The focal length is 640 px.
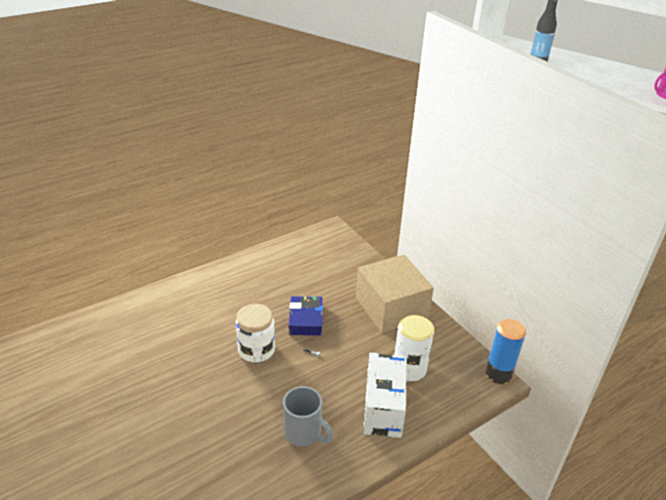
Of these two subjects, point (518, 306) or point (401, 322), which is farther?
point (518, 306)

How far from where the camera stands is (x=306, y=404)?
1160mm

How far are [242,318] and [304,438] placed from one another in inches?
10.26

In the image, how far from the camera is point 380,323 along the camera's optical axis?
4.434 feet

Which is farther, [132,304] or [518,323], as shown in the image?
[132,304]

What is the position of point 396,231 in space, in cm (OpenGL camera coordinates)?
(27.2, 7.8, -273.3)

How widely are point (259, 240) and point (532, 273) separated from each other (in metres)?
1.399

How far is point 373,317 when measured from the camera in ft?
4.520

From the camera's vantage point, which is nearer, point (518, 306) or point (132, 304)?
point (132, 304)

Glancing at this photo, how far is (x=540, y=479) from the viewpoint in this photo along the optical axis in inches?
67.61

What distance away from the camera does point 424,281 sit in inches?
53.43

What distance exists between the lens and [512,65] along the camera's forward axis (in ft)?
4.387

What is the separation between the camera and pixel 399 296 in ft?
4.325

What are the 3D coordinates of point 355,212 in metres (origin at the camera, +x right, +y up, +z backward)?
(0.099, 0.163, -2.832)

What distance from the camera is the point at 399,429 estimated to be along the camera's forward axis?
3.736ft

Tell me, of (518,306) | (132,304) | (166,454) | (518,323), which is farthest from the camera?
(518,306)

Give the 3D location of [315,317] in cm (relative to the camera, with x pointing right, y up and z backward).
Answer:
(-3.6, -14.2, -134.5)

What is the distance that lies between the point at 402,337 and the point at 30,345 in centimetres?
74.7

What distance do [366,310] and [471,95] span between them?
545mm

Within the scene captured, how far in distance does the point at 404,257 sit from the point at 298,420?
0.479m

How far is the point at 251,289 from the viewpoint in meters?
1.452

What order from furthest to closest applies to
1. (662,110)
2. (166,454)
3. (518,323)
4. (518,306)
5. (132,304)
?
(662,110) → (518,306) → (132,304) → (518,323) → (166,454)

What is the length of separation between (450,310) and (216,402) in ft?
2.715
